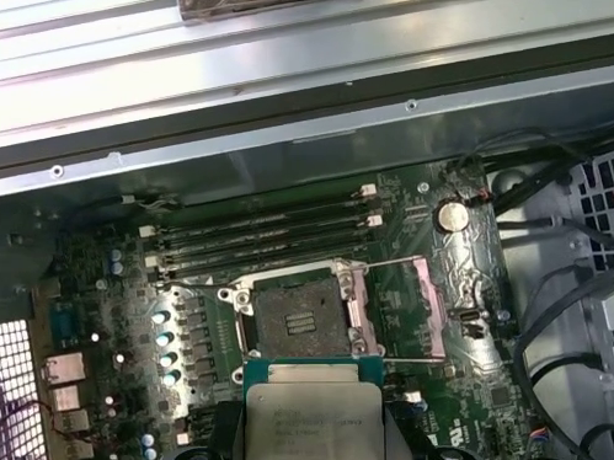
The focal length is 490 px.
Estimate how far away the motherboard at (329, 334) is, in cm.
31.8
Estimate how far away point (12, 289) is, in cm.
26.2
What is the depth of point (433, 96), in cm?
18.6
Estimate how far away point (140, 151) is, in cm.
18.7
